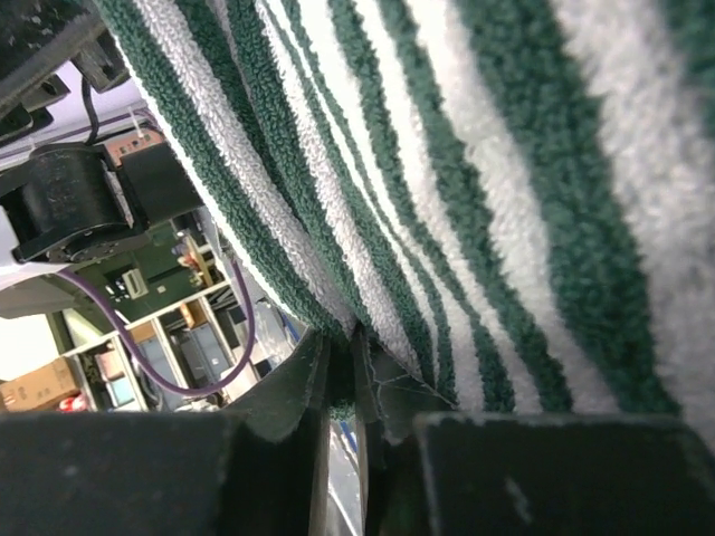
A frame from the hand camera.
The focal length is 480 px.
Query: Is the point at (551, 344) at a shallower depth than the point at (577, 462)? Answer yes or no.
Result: No.
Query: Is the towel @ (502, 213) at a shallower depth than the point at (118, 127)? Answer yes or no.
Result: Yes.
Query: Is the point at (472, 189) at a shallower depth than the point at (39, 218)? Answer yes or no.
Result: Yes.
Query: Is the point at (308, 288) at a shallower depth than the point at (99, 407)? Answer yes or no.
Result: Yes.
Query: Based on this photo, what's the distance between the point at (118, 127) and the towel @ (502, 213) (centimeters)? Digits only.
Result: 70.9
